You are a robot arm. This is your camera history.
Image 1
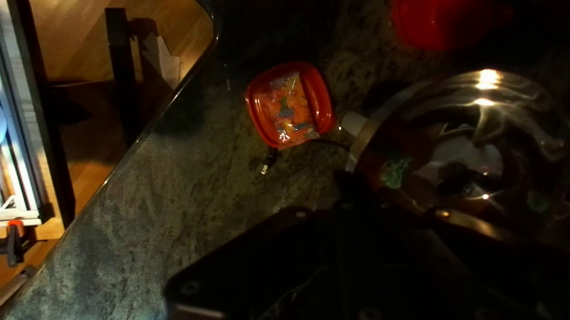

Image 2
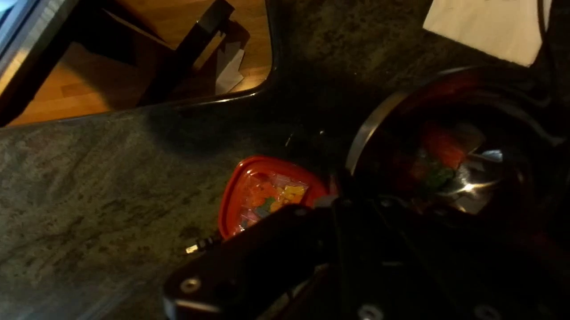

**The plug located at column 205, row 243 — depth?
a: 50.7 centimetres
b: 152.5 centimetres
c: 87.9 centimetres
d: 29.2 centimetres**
a

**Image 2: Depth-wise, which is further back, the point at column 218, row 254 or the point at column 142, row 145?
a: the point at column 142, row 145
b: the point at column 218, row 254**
a

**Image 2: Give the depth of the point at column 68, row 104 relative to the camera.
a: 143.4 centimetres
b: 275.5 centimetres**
a

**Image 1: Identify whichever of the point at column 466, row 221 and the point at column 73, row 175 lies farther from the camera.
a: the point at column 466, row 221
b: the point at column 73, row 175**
b

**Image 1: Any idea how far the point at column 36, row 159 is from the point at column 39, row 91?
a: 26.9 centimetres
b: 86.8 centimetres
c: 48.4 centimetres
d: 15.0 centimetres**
d

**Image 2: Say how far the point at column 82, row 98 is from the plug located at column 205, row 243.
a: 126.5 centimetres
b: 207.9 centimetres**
a

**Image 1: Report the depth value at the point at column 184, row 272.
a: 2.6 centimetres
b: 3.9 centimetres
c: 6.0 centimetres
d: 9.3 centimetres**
d

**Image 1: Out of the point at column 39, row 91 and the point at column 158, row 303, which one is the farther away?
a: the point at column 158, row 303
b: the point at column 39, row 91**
b

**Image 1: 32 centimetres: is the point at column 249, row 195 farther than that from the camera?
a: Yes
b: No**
a

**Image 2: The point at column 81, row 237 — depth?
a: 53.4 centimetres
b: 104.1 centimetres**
a

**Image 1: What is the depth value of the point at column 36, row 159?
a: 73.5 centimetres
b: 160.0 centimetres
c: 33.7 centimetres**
a

